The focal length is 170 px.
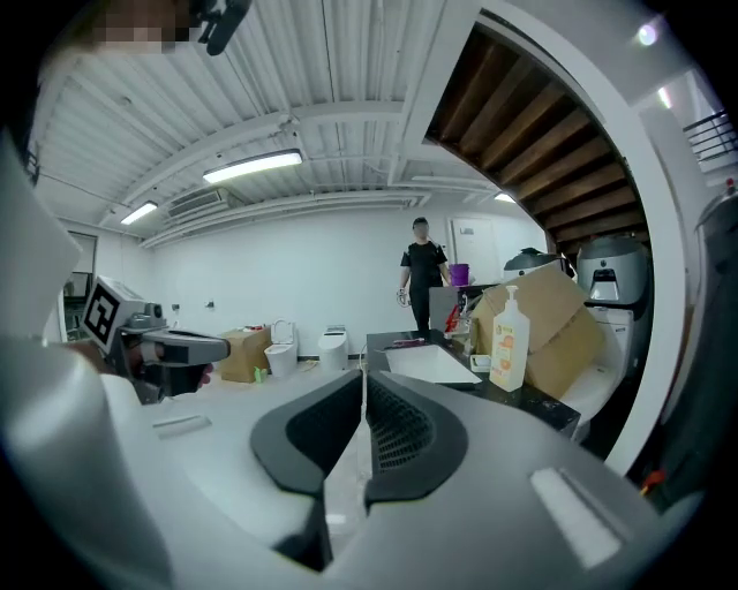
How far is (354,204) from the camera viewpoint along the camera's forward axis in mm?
2658

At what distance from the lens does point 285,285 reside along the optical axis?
9.017 feet

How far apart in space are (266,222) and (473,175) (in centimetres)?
348.7

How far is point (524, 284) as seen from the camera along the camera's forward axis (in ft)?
1.781

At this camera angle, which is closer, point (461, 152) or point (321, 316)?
point (461, 152)

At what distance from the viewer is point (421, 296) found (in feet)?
6.135

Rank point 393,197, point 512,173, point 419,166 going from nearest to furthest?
point 512,173 → point 419,166 → point 393,197

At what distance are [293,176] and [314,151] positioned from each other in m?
0.604

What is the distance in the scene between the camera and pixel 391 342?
39.26 inches

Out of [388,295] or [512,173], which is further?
[388,295]

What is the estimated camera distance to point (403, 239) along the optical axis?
111.21 inches

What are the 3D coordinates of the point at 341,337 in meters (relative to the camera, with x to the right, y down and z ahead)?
(-0.381, 0.724, 2.559)

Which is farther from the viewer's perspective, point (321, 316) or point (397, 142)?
point (321, 316)

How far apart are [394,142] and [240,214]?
2552mm

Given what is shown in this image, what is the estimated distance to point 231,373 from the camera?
1.928m

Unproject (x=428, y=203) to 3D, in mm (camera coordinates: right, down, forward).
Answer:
(1090, -1530, 2834)

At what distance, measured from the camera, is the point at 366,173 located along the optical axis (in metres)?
2.343

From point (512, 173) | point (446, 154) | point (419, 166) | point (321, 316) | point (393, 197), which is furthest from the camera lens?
point (321, 316)

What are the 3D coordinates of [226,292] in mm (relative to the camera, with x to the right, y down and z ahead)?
(-2575, 56, 2693)

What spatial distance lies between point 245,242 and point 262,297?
1.066m

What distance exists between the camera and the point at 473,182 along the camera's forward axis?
2.109 metres

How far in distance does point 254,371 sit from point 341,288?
5.871 ft

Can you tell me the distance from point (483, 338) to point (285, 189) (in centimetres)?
318.2
